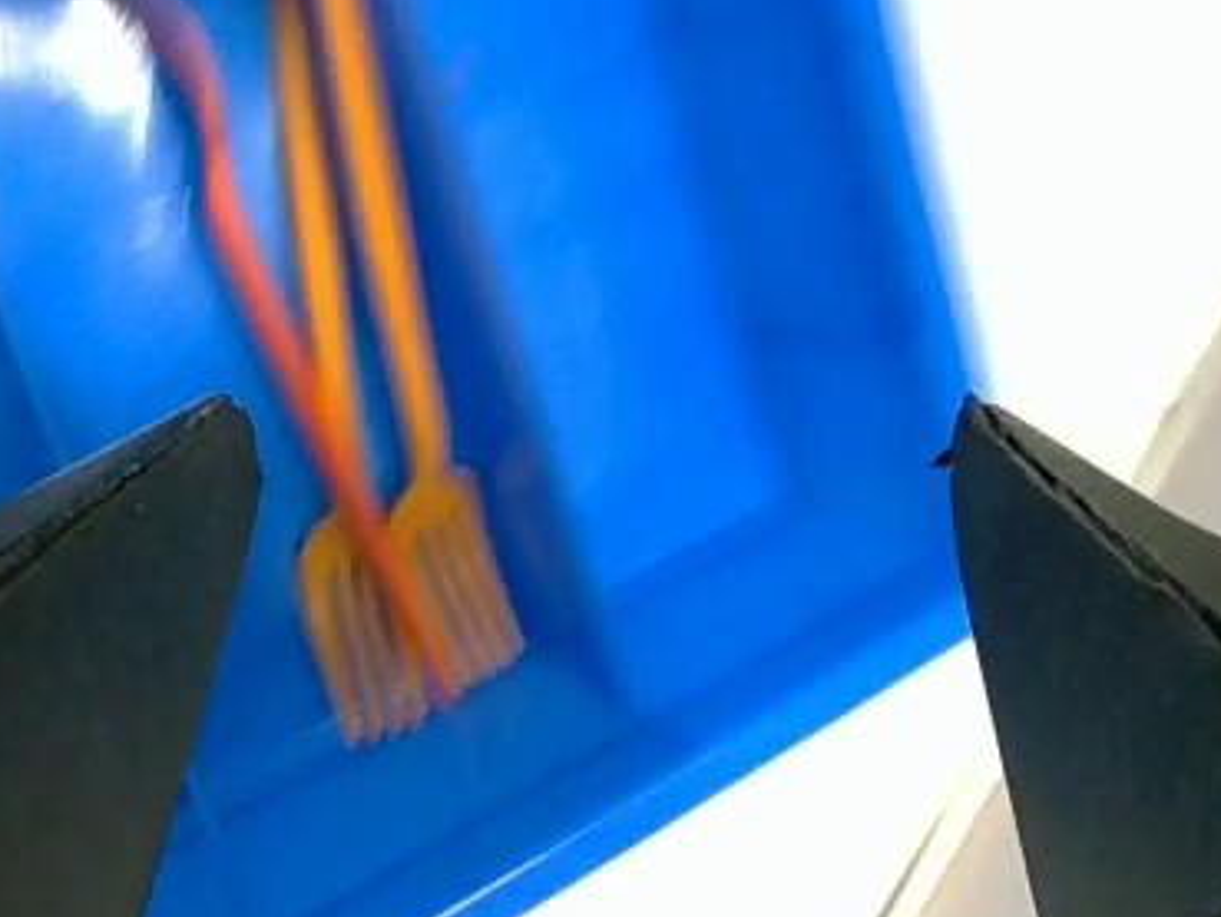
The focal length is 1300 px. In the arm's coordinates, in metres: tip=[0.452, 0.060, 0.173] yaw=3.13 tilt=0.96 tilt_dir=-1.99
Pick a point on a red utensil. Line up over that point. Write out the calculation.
Red utensil: pixel (229, 233)
Going straight down, the gripper lands at: (296, 338)
Gap right in the picture ≈ -0.013 m
Gap up in the picture ≈ 0.022 m
Picture right, in the arm's axes = (cos(yaw), sin(yaw)) = (cos(3.13), sin(3.13)) = (-1.000, 0.012)
Picture up, in the arm's axes = (-sin(yaw), cos(yaw)) = (-0.012, -1.000)
Move = gap right × picture right + gap up × picture up = -0.013 × (-1.000, 0.012) + 0.022 × (-0.012, -1.000) = (0.013, -0.022) m
Target = tip + move = (0.452, 0.060) + (0.013, -0.022) = (0.465, 0.038) m
Length of the move = √(0.013² + (-0.022)²) = 0.026 m
Already lined up (within 0.02 m)? 0.026 ≥ 0.02, so no
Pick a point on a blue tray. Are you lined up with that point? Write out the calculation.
Blue tray: pixel (686, 100)
Going straight down, the gripper lands at: (296, 338)
Gap right in the picture ≈ 0.096 m
Gap up in the picture ≈ 0.055 m
Picture right, in the arm's axes = (cos(yaw), sin(yaw)) = (cos(3.13), sin(3.13)) = (-1.000, 0.012)
Picture up, in the arm's axes = (-sin(yaw), cos(yaw)) = (-0.012, -1.000)
Move = gap right × picture right + gap up × picture up = 0.096 × (-1.000, 0.012) + 0.055 × (-0.012, -1.000) = (-0.097, -0.054) m
Target = tip + move = (0.452, 0.060) + (-0.097, -0.054) = (0.355, 0.006) m
Length of the move = √((-0.097)² + (-0.054)²) = 0.111 m
Lined up (within 0.02 m)? 0.111 ≥ 0.02, so no
